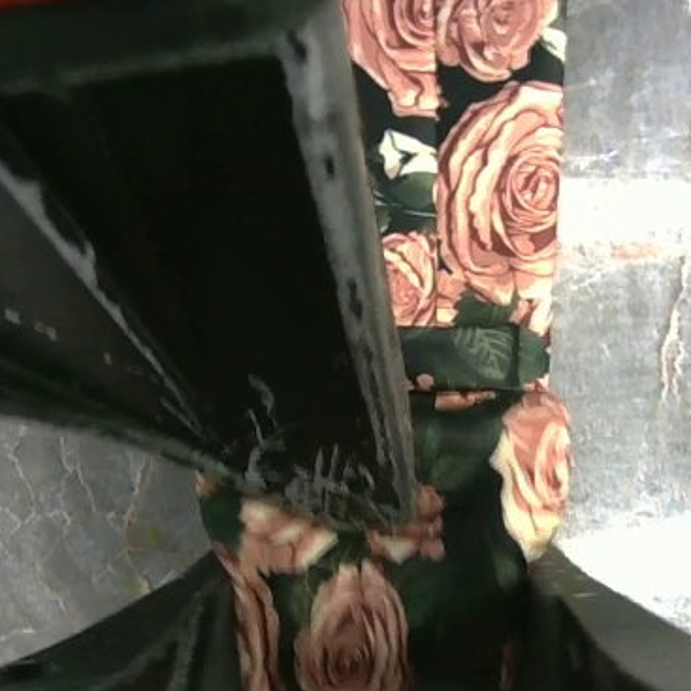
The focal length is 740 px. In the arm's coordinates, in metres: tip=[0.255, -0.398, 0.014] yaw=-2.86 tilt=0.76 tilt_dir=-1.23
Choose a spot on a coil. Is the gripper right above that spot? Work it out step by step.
Coil: pixel (349, 654)
Where the gripper would land: (386, 531)
Gap right in the image ≈ -0.003 m
Gap up in the image ≈ -0.009 m
Image right, in the arm's axes = (cos(yaw), sin(yaw)) = (cos(-2.86), sin(-2.86)) = (-0.961, -0.278)
Image up, in the arm's axes = (-sin(yaw), cos(yaw)) = (0.278, -0.961)
Move = gap right × image right + gap up × image up = -0.003 × (-0.961, -0.278) + (-0.009) × (0.278, -0.961) = (0.000, 0.009) m
New position = tip + move = (0.255, -0.398) + (0.000, 0.009) = (0.255, -0.389) m
Length of the move = √(0.000² + 0.009²) = 0.009 m
Lined up (within 0.02 m)? 0.009 < 0.02, so yes
